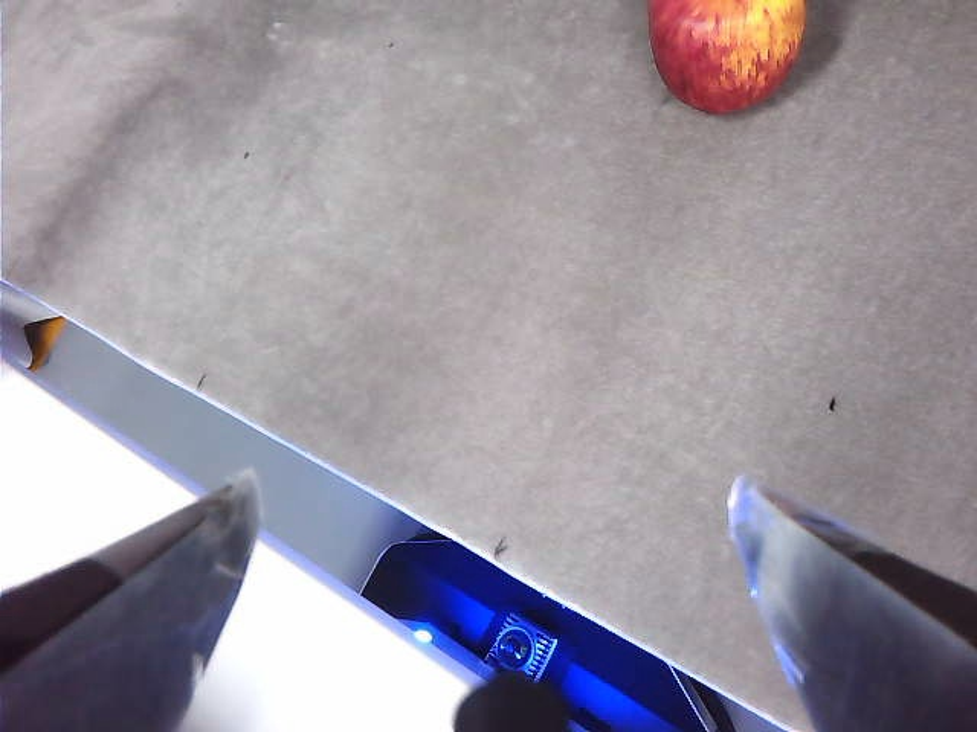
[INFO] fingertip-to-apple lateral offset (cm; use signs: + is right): 10
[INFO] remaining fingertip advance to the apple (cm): 22
